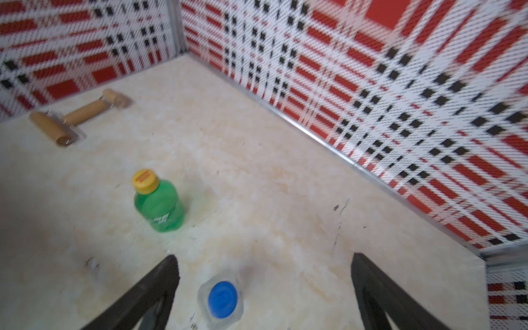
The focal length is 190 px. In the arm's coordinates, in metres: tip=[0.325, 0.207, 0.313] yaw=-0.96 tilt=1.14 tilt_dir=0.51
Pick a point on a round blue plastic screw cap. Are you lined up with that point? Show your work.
Round blue plastic screw cap: at (222, 299)
Where the gripper would land if it went straight down: (239, 294)
Offset right in the image ≈ -0.018 m
Offset up in the image ≈ -0.005 m
Image right, in the arm's axes = (cos(yaw), sin(yaw)) = (cos(-0.96), sin(-0.96)) = (0.574, -0.819)
Image up, in the arm's axes = (-sin(yaw), cos(yaw)) = (0.819, 0.574)
Move = offset right * image right + offset up * image up = -0.018 * (0.574, -0.819) + (-0.005) * (0.819, 0.574) = (-0.014, 0.012) m
Target = tip + move = (0.325, 0.207) + (-0.014, 0.012) = (0.311, 0.219) m
Length of the move = sqrt((-0.014)^2 + 0.012^2) = 0.018 m
Lined up (within 0.02 m)? 0.018 < 0.02, so yes
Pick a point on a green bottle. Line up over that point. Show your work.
Green bottle: at (156, 201)
Where the gripper would land if it went straight down: (239, 294)
Offset right in the image ≈ -0.135 m
Offset up in the image ≈ 0.111 m
Image right, in the arm's axes = (cos(yaw), sin(yaw)) = (cos(-0.96), sin(-0.96)) = (0.574, -0.819)
Image up, in the arm's axes = (-sin(yaw), cos(yaw)) = (0.819, 0.574)
Move = offset right * image right + offset up * image up = -0.135 * (0.574, -0.819) + 0.111 * (0.819, 0.574) = (0.013, 0.174) m
Target = tip + move = (0.325, 0.207) + (0.013, 0.174) = (0.338, 0.381) m
Length of the move = sqrt(0.013^2 + 0.174^2) = 0.174 m
Lined up to begin with (within 0.02 m)? 0.174 >= 0.02, so no
